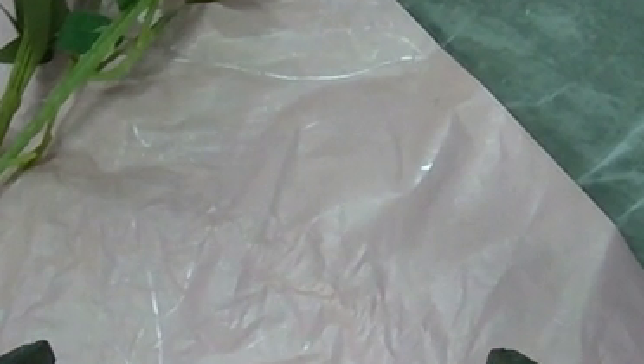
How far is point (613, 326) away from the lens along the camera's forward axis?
274 mm

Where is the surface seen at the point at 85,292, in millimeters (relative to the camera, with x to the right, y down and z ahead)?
(-103, 48, 319)

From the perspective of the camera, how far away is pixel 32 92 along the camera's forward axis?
34.1 cm

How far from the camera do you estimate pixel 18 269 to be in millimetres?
327

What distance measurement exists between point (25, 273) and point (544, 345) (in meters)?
0.22

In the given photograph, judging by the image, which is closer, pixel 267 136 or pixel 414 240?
pixel 414 240

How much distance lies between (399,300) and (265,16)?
5.16 inches

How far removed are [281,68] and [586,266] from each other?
144 millimetres

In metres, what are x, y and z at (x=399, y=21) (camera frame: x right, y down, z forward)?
(0.030, -0.063, 0.311)

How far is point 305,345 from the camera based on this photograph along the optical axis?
294 mm

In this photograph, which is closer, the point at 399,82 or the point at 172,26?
the point at 399,82

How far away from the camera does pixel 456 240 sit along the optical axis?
28.8 centimetres

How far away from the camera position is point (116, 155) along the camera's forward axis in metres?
0.33

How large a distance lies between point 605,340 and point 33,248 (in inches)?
9.43

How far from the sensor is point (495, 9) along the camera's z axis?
314 mm

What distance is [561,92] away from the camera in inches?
11.88

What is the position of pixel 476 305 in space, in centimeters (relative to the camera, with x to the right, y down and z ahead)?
(5.8, 4.7, 28.3)

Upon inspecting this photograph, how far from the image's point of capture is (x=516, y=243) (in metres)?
0.28

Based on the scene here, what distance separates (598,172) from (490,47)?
65 millimetres

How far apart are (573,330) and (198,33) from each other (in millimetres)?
196
